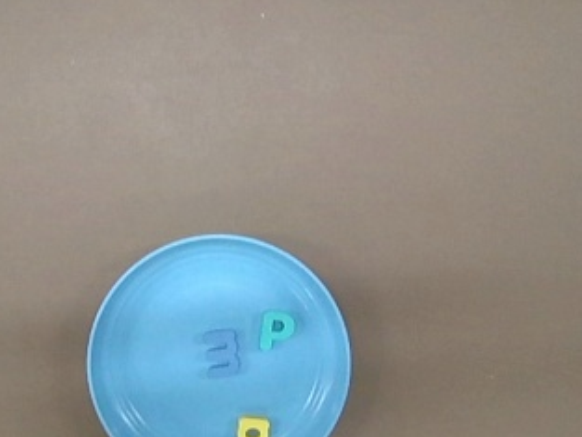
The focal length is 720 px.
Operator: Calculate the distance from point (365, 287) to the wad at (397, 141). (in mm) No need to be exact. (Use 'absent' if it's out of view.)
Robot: absent
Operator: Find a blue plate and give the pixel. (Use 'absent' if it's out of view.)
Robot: (145, 397)
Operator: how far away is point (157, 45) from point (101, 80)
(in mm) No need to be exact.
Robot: 51 millimetres.
